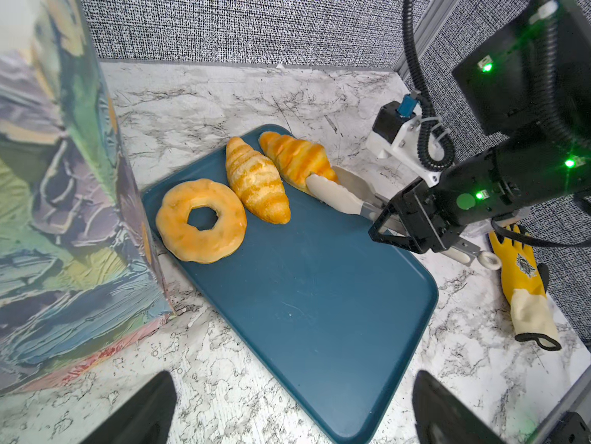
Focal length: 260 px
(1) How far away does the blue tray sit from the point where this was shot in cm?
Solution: About 34.2 centimetres.
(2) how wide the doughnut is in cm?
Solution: It's about 10.1 centimetres across.
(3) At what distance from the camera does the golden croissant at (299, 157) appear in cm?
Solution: Roughly 37.0 centimetres from the viewpoint.
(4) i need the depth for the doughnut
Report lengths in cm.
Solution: Somewhere near 29.4 centimetres.
